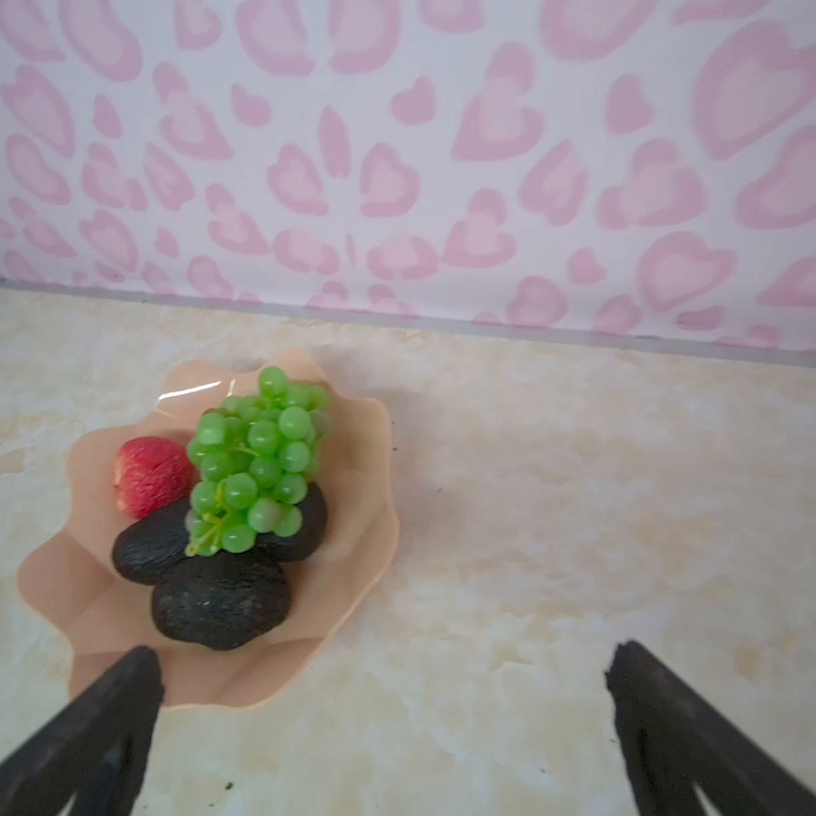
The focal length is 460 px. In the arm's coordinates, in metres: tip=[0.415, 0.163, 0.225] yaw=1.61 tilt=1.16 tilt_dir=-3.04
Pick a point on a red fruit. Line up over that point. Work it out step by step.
Red fruit: at (151, 468)
Going straight down, the gripper lands at: (427, 759)
Offset right in the image ≈ -0.178 m
Offset up in the image ≈ 0.154 m
Image right, in the arm's axes = (cos(yaw), sin(yaw)) = (cos(1.61), sin(1.61)) = (-0.039, 0.999)
Image up, in the arm's axes = (-sin(yaw), cos(yaw)) = (-0.999, -0.039)
Move = offset right × image right + offset up × image up = -0.178 × (-0.039, 0.999) + 0.154 × (-0.999, -0.039) = (-0.147, -0.184) m
Target = tip + move = (0.415, 0.163) + (-0.147, -0.184) = (0.268, -0.021) m
Length of the move = √((-0.147)² + (-0.184)²) = 0.236 m
Lined up already (within 0.02 m)? 0.236 ≥ 0.02, so no
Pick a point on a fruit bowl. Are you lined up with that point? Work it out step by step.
Fruit bowl: at (74, 590)
Going straight down, the gripper lands at: (427, 759)
Offset right in the image ≈ -0.221 m
Offset up in the image ≈ 0.085 m
Image right, in the arm's axes = (cos(yaw), sin(yaw)) = (cos(1.61), sin(1.61)) = (-0.039, 0.999)
Image up, in the arm's axes = (-sin(yaw), cos(yaw)) = (-0.999, -0.039)
Move = offset right × image right + offset up × image up = -0.221 × (-0.039, 0.999) + 0.085 × (-0.999, -0.039) = (-0.076, -0.224) m
Target = tip + move = (0.415, 0.163) + (-0.076, -0.224) = (0.339, -0.061) m
Length of the move = √((-0.076)² + (-0.224)²) = 0.237 m
Lined up (within 0.02 m)? 0.237 ≥ 0.02, so no
